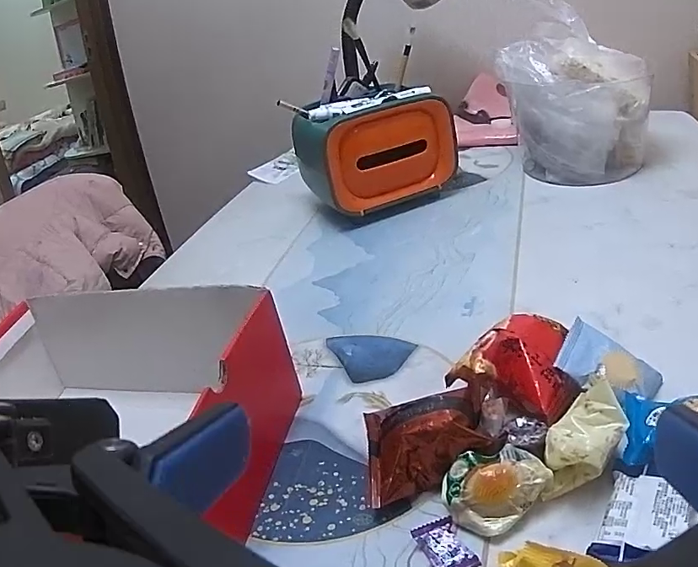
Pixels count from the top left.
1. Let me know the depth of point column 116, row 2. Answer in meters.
About 1.315 meters
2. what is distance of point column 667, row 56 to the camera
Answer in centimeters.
About 101.9 centimeters
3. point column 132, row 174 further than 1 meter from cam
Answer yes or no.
Yes
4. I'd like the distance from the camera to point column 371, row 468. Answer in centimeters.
About 42.0 centimeters
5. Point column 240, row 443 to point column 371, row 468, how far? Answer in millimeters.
About 311 millimeters
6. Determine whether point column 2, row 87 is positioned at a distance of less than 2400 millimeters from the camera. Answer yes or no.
No
